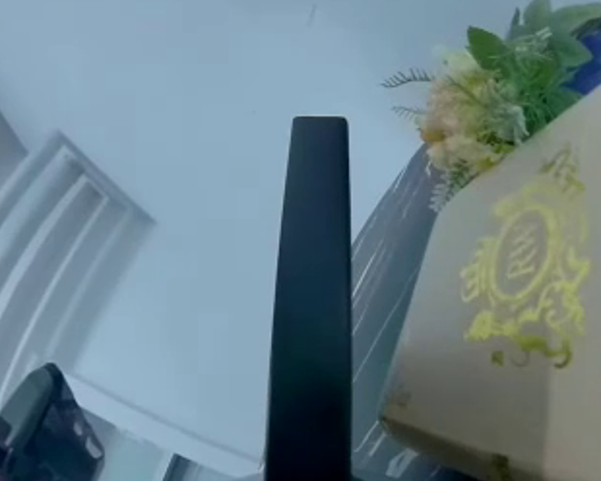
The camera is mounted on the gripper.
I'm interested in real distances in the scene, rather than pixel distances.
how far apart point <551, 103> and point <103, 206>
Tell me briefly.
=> Around 190.8 centimeters, point to point.
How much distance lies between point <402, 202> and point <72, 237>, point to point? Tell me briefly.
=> Close to 171.9 centimeters.
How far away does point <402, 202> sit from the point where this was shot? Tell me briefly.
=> It's about 48.3 centimeters away.
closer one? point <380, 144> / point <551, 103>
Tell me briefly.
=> point <551, 103>
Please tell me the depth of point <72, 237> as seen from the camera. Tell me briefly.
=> The depth is 144.9 centimeters.
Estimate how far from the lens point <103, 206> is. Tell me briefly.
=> 156.7 centimeters or so.
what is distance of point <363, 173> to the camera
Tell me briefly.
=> 75.3 centimeters.
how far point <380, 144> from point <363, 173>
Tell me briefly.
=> Around 10.4 centimeters.
